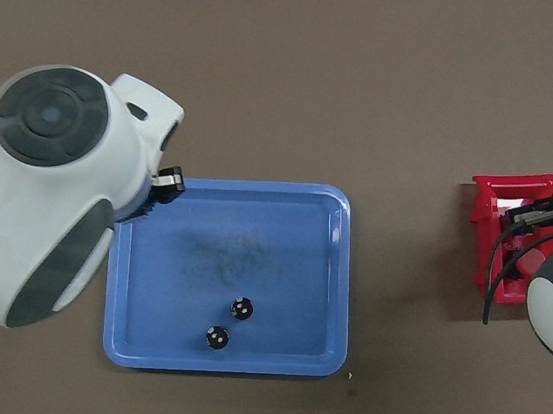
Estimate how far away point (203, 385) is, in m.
0.839
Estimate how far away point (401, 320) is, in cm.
84.6
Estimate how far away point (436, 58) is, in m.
0.889
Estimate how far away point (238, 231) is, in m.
0.855
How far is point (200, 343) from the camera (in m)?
0.836
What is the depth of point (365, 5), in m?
0.892
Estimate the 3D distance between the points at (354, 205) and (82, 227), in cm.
53.7
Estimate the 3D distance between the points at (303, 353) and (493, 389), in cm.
27.0
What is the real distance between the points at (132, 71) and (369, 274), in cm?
45.9
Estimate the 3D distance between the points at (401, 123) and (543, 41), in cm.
24.7
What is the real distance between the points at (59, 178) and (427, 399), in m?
0.660
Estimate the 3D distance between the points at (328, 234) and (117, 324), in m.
0.321
